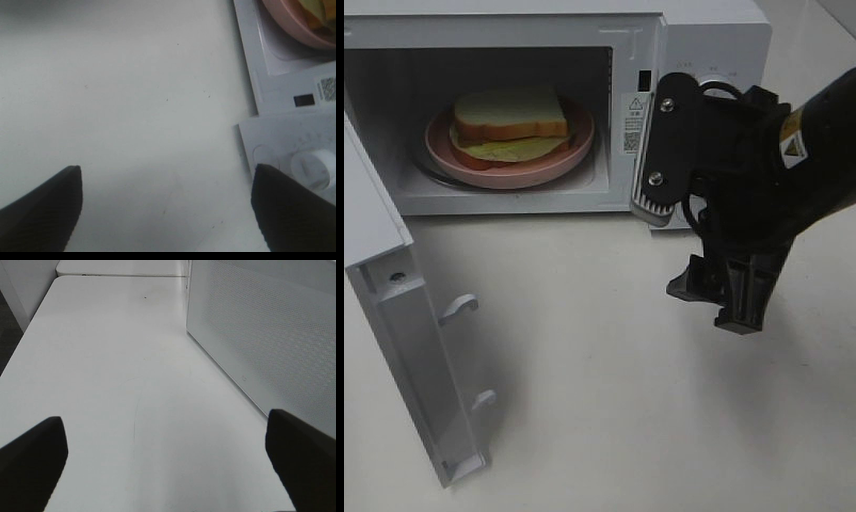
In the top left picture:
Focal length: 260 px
Q1. Estimate the distance between the fingertips and the white dial knob at (315, 168).
A1. About 6.3 inches straight-line.

Q2. Operator question: how far should I jog the arm left/right and up/down to center on the sandwich at (317, 10)?
A2. Move 7.3 inches right and 3.0 inches up.

Q3. how far do the fingers have to go forward to get to the sandwich at (317, 10)
A3. 9.2 inches along the approach axis.

